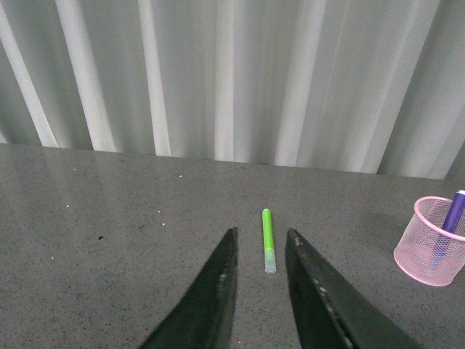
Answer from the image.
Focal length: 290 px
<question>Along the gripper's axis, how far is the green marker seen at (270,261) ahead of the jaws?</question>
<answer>0.229 meters</answer>
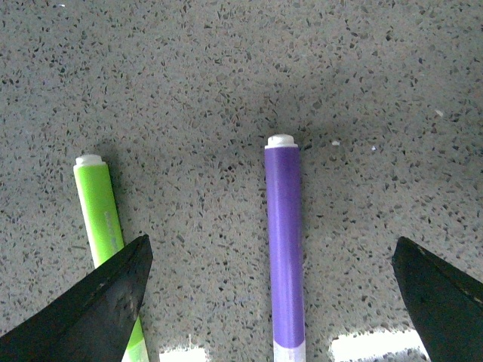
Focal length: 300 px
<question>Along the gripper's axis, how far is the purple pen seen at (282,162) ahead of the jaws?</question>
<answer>0.042 meters</answer>
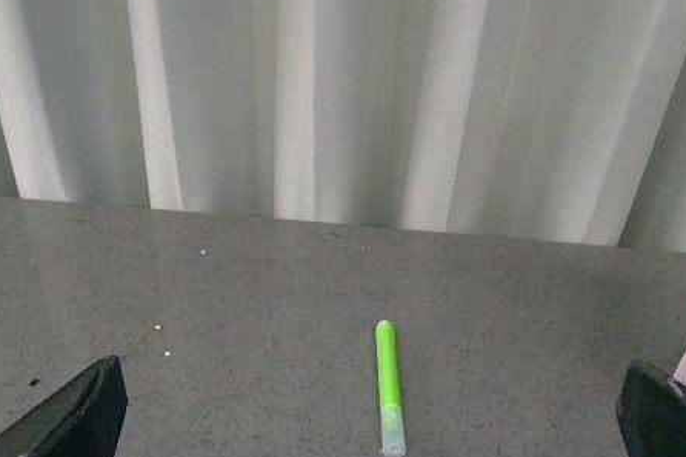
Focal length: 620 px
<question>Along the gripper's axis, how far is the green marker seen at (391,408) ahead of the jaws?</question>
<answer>0.249 meters</answer>
